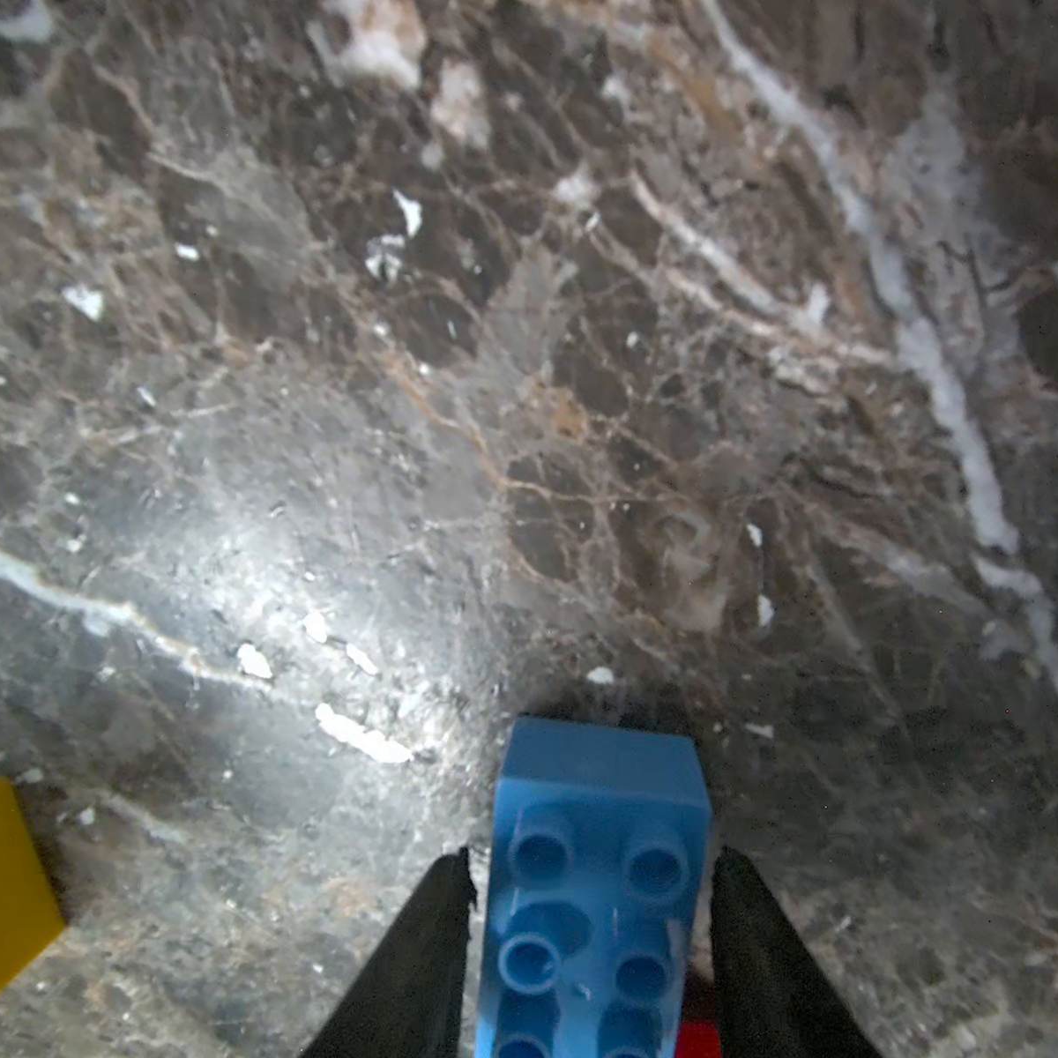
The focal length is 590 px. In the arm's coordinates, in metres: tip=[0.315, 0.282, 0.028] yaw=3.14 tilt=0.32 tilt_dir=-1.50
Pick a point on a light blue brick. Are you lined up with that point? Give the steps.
Light blue brick: at (602, 809)
Spot straight below the gripper: (583, 882)
Offset right in the image ≈ 0.003 m
Offset up in the image ≈ 0.016 m
Image right, in the arm's axes = (cos(yaw), sin(yaw)) = (cos(3.14), sin(3.14)) = (-1.000, 0.002)
Image up, in the arm's axes = (-sin(yaw), cos(yaw)) = (-0.002, -1.000)
Move = offset right × image right + offset up × image up = 0.003 × (-1.000, 0.002) + 0.016 × (-0.002, -1.000) = (-0.003, -0.016) m
Target = tip + move = (0.315, 0.282) + (-0.003, -0.016) = (0.312, 0.266) m
Distance to move = √((-0.003)² + (-0.016)²) = 0.016 m
Lined up (within 0.02 m)? 0.016 < 0.02, so yes
